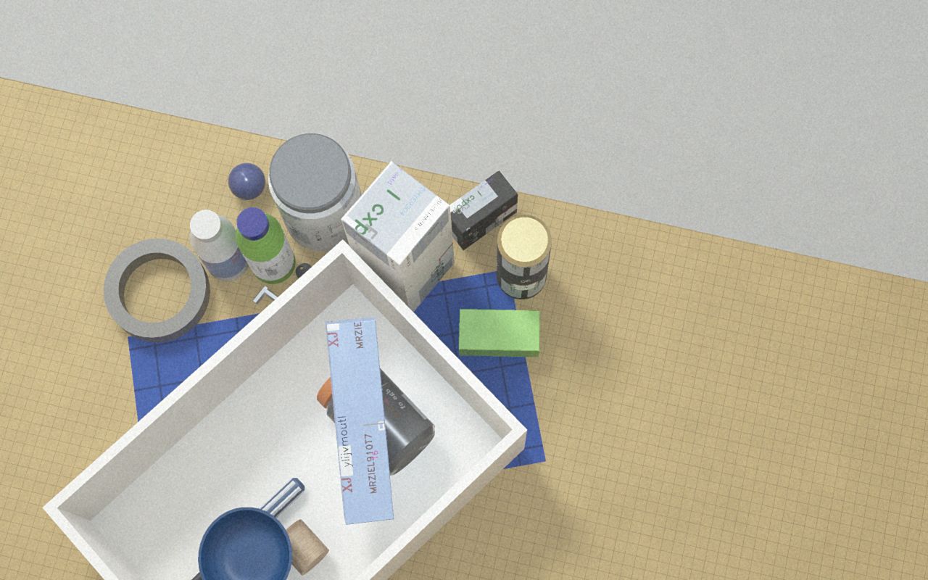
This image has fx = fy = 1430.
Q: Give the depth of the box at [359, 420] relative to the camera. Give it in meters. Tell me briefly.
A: Maybe 1.36 m.
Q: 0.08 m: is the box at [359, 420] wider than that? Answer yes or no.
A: no
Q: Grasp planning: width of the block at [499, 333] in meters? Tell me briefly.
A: I'd say 0.05 m.
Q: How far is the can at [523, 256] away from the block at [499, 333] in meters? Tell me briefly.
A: roughly 0.12 m
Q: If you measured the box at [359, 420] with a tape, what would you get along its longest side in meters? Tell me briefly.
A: Looks like 0.19 m.
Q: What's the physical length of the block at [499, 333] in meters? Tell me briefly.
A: It's 0.08 m long.
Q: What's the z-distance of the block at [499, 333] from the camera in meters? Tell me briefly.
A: Roughly 1.46 m from the viewpoint.
